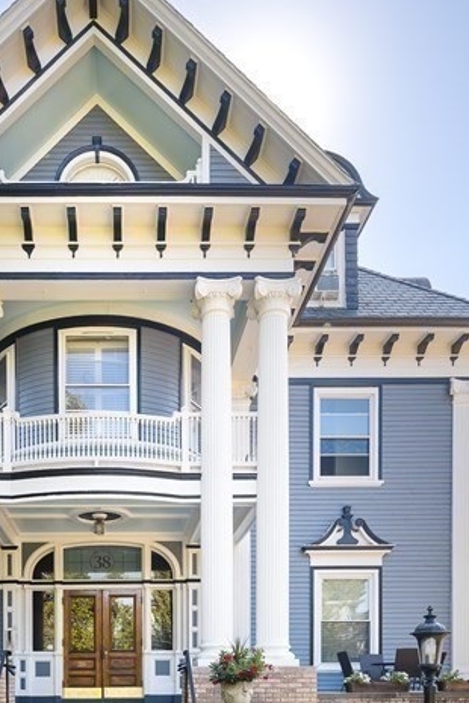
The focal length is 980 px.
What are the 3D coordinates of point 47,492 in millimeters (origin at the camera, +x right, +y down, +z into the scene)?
(-2753, 2072, 14247)

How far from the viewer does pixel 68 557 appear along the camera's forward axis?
684 inches

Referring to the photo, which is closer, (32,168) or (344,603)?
(32,168)

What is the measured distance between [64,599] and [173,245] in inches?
280

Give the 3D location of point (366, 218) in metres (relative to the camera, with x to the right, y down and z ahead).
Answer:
(2.71, -2.73, 20.46)

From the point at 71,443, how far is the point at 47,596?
4.25m

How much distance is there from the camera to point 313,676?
42.1ft

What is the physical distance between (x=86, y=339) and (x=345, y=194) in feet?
15.8

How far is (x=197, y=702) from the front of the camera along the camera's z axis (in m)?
12.6

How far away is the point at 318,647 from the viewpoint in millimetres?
18256

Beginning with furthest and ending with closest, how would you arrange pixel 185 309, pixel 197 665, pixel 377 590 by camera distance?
pixel 377 590, pixel 185 309, pixel 197 665

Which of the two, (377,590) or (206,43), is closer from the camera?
(206,43)

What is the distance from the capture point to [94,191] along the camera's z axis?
1311 centimetres

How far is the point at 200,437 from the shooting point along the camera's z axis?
566 inches

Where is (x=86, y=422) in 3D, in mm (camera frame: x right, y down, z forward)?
(-2227, 1072, 14671)

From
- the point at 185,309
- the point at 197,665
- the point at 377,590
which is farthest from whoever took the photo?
the point at 377,590

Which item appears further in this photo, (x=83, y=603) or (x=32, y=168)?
(x=83, y=603)

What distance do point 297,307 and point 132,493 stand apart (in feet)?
13.1

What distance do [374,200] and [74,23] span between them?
7939 mm

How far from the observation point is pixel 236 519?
16286 mm

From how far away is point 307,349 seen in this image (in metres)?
18.9

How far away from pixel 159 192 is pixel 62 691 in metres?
9.08

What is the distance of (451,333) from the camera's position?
18.6 metres
